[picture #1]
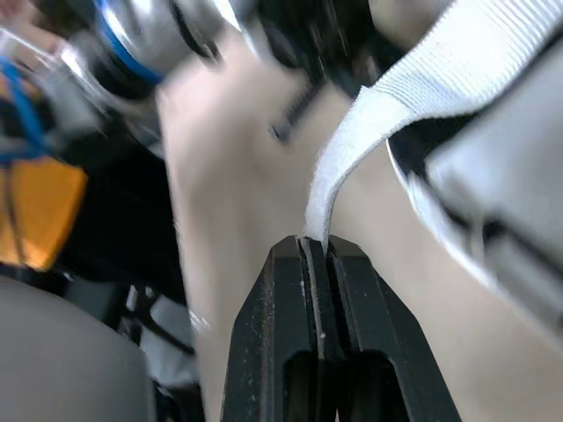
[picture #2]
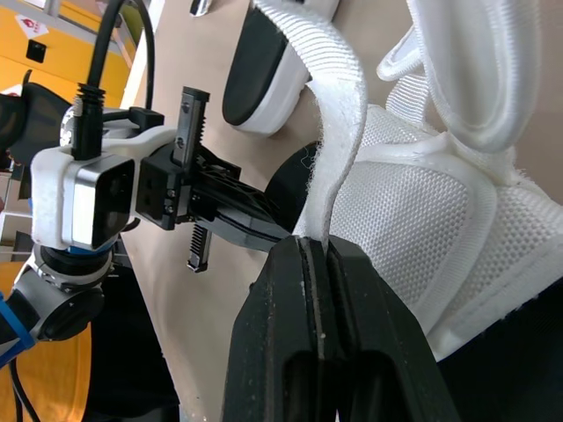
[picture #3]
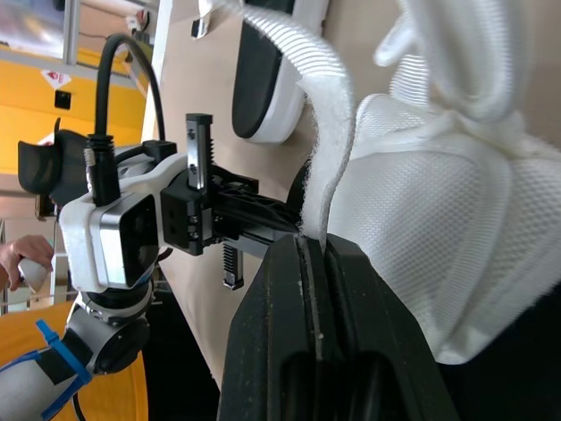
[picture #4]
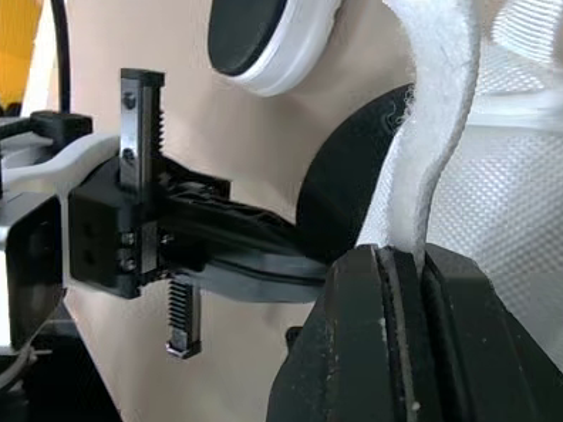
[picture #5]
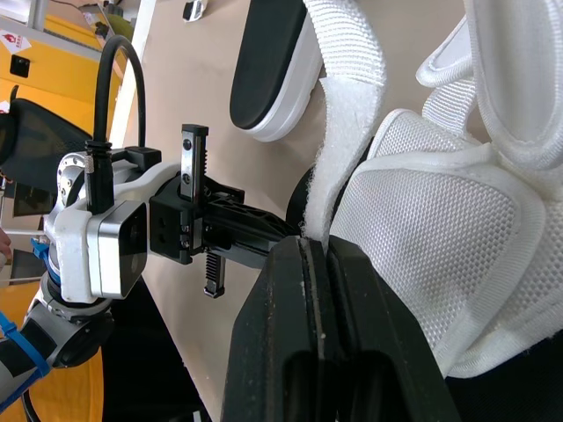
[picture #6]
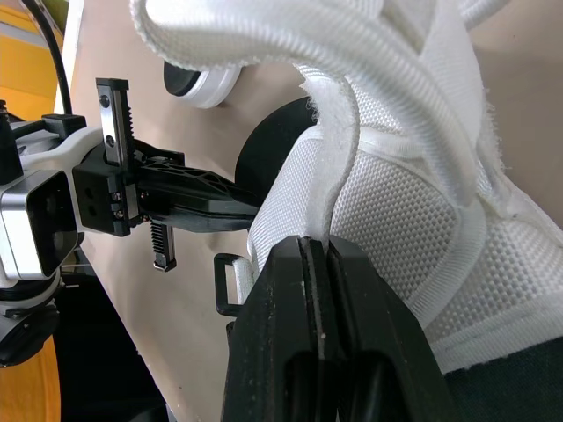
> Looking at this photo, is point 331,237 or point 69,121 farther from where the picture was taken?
Point 69,121.
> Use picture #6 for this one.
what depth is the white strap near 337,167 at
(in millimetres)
81 mm.
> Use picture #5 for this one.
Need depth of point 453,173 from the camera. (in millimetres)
114 mm.
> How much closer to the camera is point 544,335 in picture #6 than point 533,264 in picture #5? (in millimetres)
25 mm.
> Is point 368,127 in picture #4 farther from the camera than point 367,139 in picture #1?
Yes.
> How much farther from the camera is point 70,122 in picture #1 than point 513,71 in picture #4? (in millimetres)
121 mm.
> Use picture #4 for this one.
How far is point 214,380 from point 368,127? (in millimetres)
154 mm.
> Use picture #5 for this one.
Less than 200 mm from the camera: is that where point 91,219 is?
Yes.
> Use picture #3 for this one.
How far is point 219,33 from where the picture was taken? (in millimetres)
404 mm.
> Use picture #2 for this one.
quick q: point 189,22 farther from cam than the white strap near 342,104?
Yes.
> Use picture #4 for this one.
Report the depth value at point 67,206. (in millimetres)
200 mm.
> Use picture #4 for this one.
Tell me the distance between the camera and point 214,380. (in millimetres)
277 mm.
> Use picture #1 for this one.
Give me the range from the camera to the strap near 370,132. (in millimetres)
79 mm.
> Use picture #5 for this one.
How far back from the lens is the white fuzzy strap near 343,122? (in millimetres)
80 mm.
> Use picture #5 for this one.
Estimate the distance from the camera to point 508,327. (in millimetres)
100 mm.
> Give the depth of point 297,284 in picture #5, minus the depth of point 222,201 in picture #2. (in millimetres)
-125 mm.
